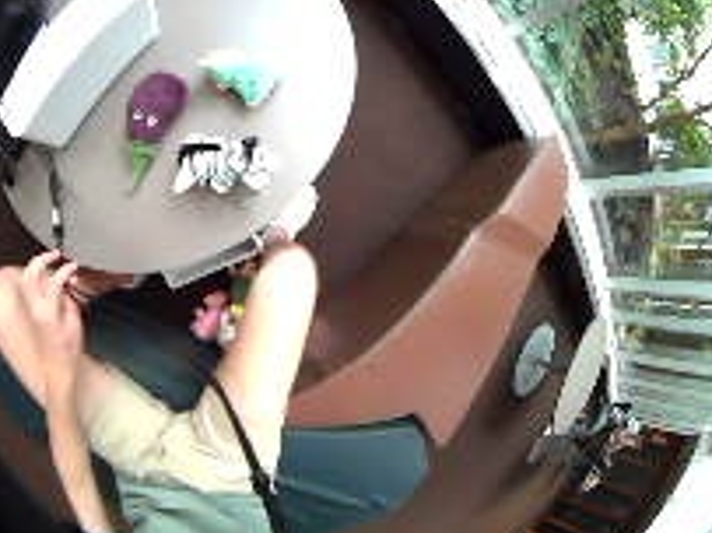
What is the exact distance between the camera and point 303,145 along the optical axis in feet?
1.637

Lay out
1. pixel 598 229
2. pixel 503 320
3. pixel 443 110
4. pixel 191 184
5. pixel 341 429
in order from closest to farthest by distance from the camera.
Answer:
pixel 191 184 < pixel 341 429 < pixel 503 320 < pixel 443 110 < pixel 598 229

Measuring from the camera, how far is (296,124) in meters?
0.484

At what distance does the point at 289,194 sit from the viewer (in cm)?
50.9

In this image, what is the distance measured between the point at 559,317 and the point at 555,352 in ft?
1.359

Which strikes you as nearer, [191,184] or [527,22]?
[191,184]

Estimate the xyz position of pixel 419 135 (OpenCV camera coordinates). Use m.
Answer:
(0.311, -0.631, 1.155)

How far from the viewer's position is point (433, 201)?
3.867 ft

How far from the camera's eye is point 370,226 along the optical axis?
111.2cm

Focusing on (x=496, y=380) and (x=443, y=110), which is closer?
(x=443, y=110)

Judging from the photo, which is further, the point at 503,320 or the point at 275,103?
the point at 503,320

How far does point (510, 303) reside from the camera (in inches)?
37.39

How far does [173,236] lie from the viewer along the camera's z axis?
0.434m

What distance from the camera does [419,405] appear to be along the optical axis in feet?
2.701

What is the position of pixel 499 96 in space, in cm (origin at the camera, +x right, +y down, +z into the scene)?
(77.2, -86.0, 107.9)

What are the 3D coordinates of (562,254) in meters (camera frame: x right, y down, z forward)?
(1.796, -0.010, 1.943)

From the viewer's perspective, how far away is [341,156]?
1014 millimetres

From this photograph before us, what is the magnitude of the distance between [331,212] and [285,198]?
20.95 inches

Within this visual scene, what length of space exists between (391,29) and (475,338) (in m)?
1.506

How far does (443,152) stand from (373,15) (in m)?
0.838

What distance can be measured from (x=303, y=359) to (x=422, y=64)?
4.849 ft

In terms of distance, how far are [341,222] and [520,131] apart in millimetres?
1117

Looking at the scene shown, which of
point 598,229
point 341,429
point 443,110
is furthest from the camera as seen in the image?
point 598,229
